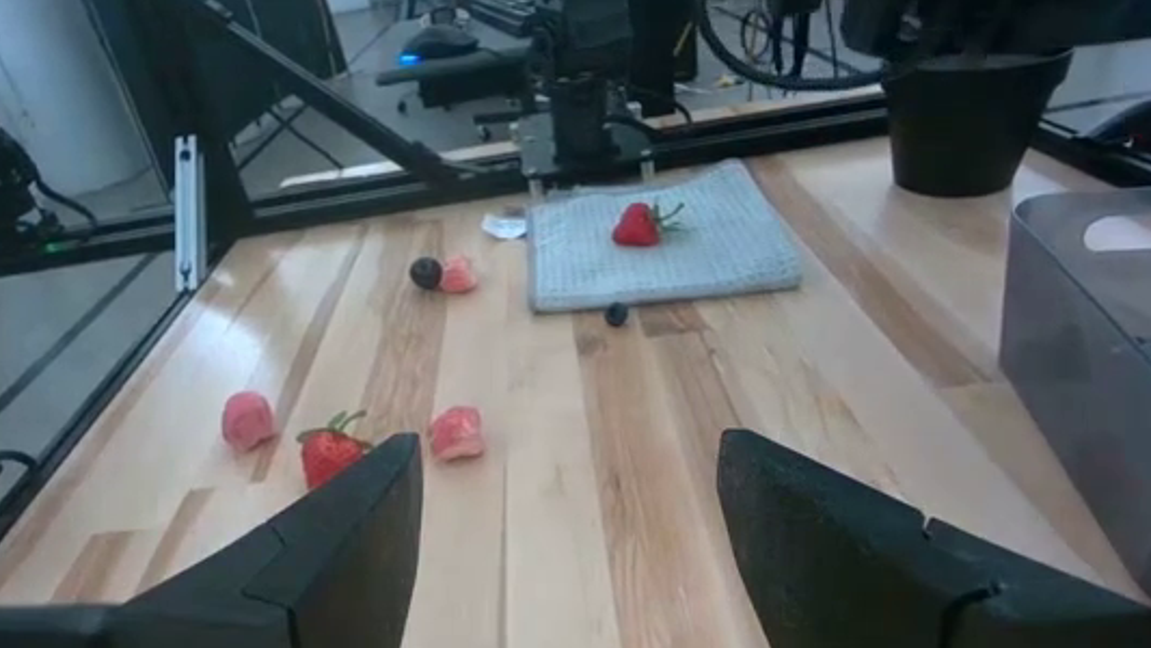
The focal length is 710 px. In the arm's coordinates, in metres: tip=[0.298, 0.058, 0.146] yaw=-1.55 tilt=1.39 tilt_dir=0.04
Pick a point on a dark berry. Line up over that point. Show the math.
Dark berry: pixel (424, 271)
Going straight down, the gripper lands: below the picture
Gap right in the picture ~ -0.090 m
Gap up in the picture ~ 0.396 m
Picture right, in the arm's axes = (cos(yaw), sin(yaw)) = (cos(-1.55), sin(-1.55)) = (0.021, -1.000)
Picture up, in the arm's axes = (-sin(yaw), cos(yaw)) = (1.000, 0.021)
Move = gap right * picture right + gap up * picture up = -0.090 * (0.021, -1.000) + 0.396 * (1.000, 0.021) = (0.394, 0.098) m
Target = tip + move = (0.298, 0.058) + (0.394, 0.098) = (0.692, 0.156) m
Length of the move = sqrt(0.394**2 + 0.098**2) = 0.406 m
Lined up before moving (within 0.02 m)? 0.406 >= 0.02, so no
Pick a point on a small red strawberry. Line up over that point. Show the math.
Small red strawberry: pixel (640, 227)
Going straight down, the gripper lands: below the picture
Gap right in the picture ~ 0.073 m
Gap up in the picture ~ 0.401 m
Picture right, in the arm's axes = (cos(yaw), sin(yaw)) = (cos(-1.55), sin(-1.55)) = (0.021, -1.000)
Picture up, in the arm's axes = (-sin(yaw), cos(yaw)) = (1.000, 0.021)
Move = gap right * picture right + gap up * picture up = 0.073 * (0.021, -1.000) + 0.401 * (1.000, 0.021) = (0.403, -0.065) m
Target = tip + move = (0.298, 0.058) + (0.403, -0.065) = (0.701, -0.007) m
Length of the move = sqrt(0.403**2 + (-0.065)**2) = 0.408 m
Lined up before moving (within 0.02 m)? 0.408 >= 0.02, so no
